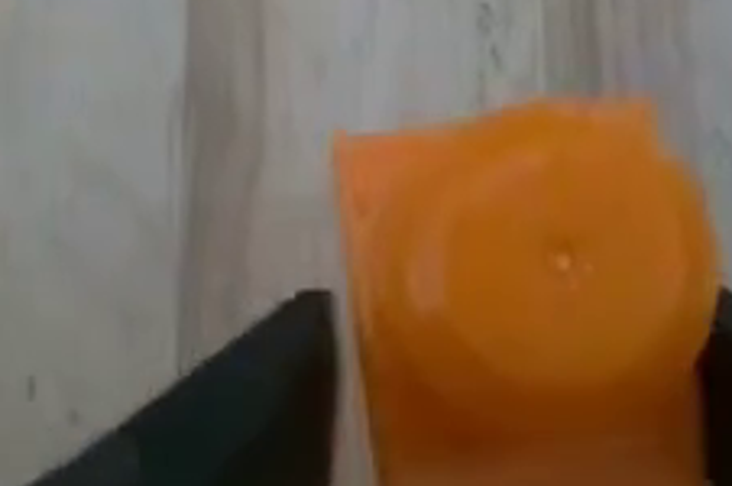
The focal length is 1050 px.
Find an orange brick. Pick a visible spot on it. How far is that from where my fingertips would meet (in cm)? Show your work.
Where the fingertips would meet: pixel (504, 323), depth: about 11.0 cm
Orange brick: pixel (529, 309), depth: about 8.2 cm
Forward = object depth - fingertip depth = 8.2 - 11.0 = -2.8 cm
Right of the fingertips: about -0.1 cm
Down from the fingertips: about -0.6 cm
Straight-line distance = sqrt(forward^2 + right^2 + down^2) = sqrt((-2.8)^2 + (-0.1)^2 + (-0.6)^2) = 2.9 cm
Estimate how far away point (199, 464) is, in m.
0.068
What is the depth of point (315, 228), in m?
0.132
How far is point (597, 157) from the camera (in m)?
0.085
